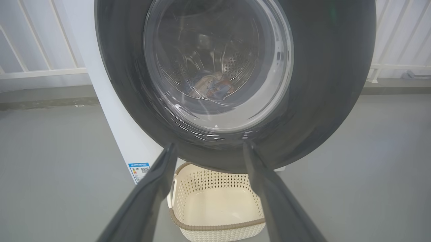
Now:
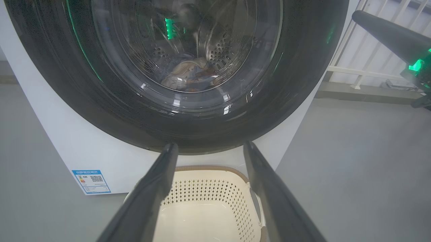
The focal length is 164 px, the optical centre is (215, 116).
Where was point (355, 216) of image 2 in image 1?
[367, 200]
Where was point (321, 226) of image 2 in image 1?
[332, 207]
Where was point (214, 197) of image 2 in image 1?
[236, 184]
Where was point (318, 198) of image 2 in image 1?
[331, 185]
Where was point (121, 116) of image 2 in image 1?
[165, 120]
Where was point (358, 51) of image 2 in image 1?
hidden
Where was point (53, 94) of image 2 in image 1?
[120, 108]
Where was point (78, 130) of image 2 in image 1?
[135, 132]
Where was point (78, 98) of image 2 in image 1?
[138, 109]
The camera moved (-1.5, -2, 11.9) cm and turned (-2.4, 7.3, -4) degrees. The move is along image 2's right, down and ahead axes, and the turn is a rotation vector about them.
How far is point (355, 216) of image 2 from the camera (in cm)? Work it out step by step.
Match in image 1: (367, 200)
Lens distortion: too large to triangulate
Estimated depth: about 51.1 cm
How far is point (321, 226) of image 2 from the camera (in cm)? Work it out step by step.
Match in image 1: (332, 207)
Lens distortion: small
With the camera's turn undone = (332, 207) rotated by (2.4, -7.3, 4) degrees = (295, 198)
Shift in y = 198 - 226 = -28 px
Pixels from centre = 198 - 116 = 82 px
Depth = (focal length * move down - pixels from centre * move ahead) / shift = (164 * (-2) - 82 * 11.9) / (-28) = (-328 - 975.8) / (-28) = -1303.8 / (-28) = 46.6 cm
